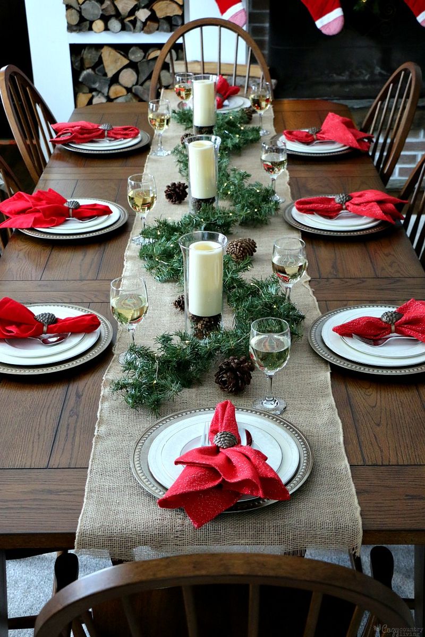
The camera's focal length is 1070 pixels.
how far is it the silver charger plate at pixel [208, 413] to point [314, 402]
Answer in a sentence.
It comes to 0.8 feet.
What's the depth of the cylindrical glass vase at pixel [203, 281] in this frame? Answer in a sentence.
Its depth is about 7.7 feet.
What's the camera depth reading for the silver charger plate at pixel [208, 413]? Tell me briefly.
7.1 feet or so.
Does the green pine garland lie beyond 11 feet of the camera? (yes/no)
No
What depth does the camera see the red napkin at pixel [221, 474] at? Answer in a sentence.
It's roughly 6.3 feet from the lens.
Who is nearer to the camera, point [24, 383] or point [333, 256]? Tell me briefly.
Should be point [24, 383].
